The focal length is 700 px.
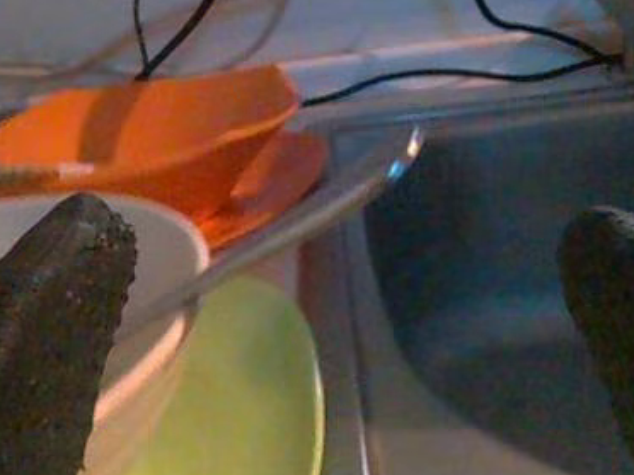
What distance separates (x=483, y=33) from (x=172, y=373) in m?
0.439

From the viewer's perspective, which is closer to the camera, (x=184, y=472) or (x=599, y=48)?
(x=184, y=472)

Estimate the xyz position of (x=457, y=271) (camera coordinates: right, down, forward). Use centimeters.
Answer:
(9.7, 2.3, 48.7)

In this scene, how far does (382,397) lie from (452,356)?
0.260 m

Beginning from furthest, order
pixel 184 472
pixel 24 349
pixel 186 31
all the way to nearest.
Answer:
pixel 186 31, pixel 184 472, pixel 24 349

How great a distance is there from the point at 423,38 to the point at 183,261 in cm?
39.3

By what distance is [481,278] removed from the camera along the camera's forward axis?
49.7cm

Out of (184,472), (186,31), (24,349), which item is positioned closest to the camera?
(24,349)

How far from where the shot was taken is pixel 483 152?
0.472 meters

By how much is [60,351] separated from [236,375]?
0.155 meters

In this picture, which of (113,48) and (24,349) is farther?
(113,48)

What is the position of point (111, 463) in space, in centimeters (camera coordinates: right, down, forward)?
(-4.5, 5.0, 15.6)

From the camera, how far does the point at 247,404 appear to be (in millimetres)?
216

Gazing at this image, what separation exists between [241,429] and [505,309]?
1.102 feet

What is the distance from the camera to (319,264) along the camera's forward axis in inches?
12.74

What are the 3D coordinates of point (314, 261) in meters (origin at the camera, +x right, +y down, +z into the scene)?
(-0.001, 0.011, 0.327)

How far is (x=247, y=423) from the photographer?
21.0 cm

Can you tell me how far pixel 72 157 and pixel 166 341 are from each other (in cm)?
28.9

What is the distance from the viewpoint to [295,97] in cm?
36.7

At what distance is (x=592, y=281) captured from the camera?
0.094 meters

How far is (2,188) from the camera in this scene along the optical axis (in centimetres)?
29.2

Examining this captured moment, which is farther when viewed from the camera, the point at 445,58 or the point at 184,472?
the point at 445,58

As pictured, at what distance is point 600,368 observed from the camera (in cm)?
9.4
